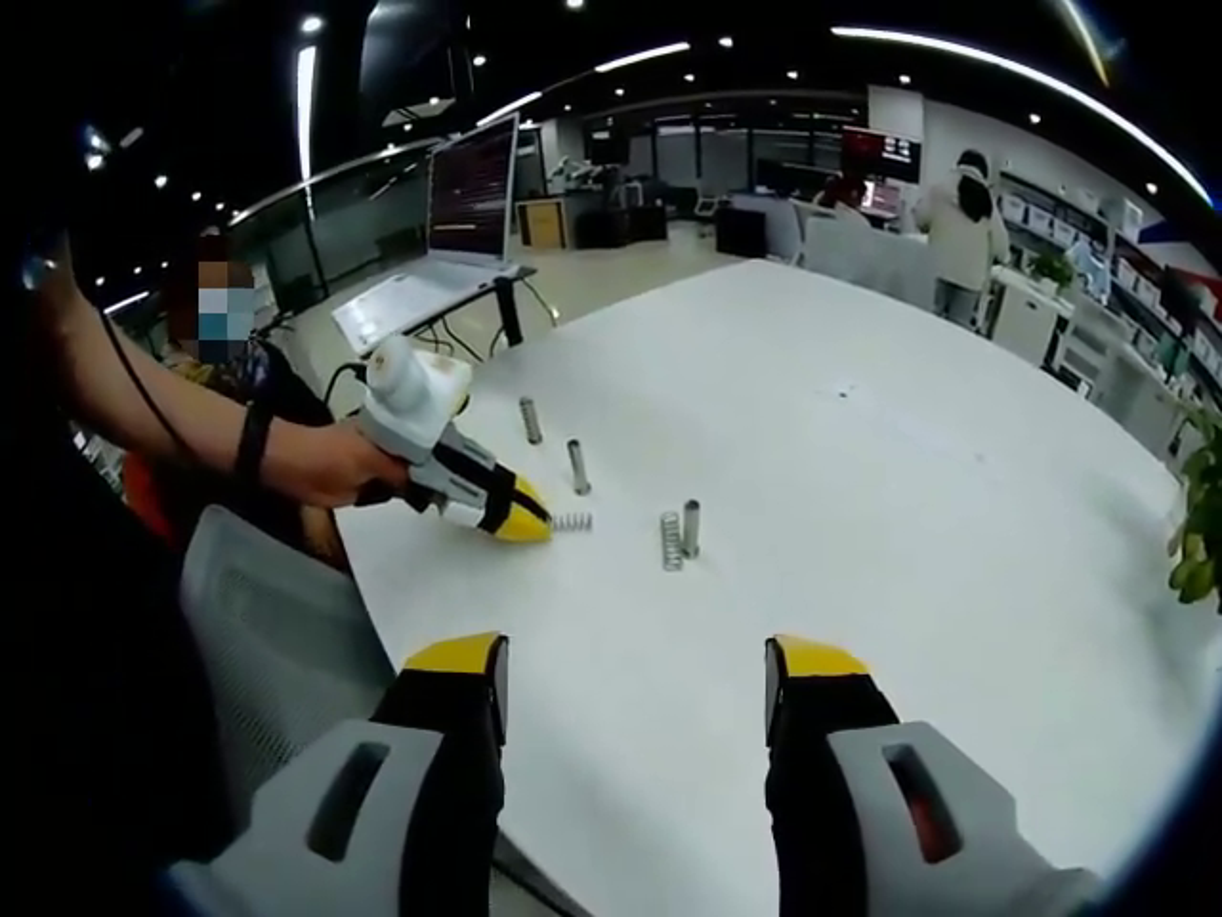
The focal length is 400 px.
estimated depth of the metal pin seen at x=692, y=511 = 11.4 inches
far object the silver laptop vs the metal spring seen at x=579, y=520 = The silver laptop
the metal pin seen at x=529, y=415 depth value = 16.8 inches
